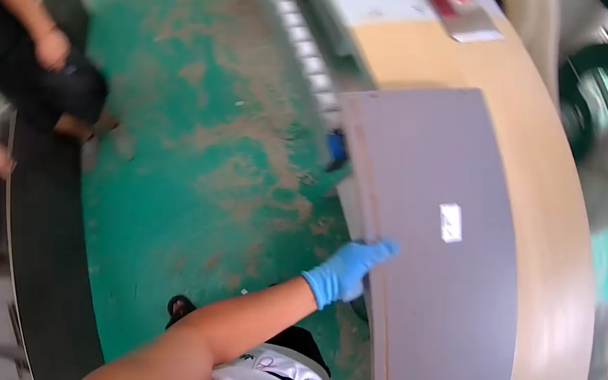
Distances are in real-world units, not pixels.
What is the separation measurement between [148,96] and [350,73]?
110.8cm

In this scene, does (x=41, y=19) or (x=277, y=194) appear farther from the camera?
(x=277, y=194)

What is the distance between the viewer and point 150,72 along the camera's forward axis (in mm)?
1489

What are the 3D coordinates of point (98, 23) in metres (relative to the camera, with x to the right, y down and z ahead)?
(-1.280, -1.046, 1.468)

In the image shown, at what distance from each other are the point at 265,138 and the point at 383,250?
1.142 meters

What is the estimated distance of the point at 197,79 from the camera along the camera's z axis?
154.5 cm

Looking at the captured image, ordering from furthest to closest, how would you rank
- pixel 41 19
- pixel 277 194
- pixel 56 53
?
1. pixel 277 194
2. pixel 56 53
3. pixel 41 19

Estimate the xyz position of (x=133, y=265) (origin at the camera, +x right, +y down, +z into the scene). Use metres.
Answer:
(-0.767, 0.377, 1.282)

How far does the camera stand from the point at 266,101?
65.50 inches

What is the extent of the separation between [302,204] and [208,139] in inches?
21.70

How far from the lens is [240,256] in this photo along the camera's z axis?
1.410 meters

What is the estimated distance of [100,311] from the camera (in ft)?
3.962

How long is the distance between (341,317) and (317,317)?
13.2cm

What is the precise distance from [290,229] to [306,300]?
980 millimetres

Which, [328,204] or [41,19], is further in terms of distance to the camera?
[328,204]

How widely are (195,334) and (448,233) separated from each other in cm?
42.4

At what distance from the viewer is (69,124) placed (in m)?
1.056

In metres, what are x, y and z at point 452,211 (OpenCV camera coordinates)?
(0.265, 0.046, 0.515)

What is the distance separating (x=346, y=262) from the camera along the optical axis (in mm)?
446

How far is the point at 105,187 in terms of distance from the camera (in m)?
1.307

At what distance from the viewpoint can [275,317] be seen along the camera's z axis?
412 mm

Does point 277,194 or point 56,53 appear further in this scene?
point 277,194

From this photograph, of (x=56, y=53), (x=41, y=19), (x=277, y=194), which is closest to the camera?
(x=41, y=19)
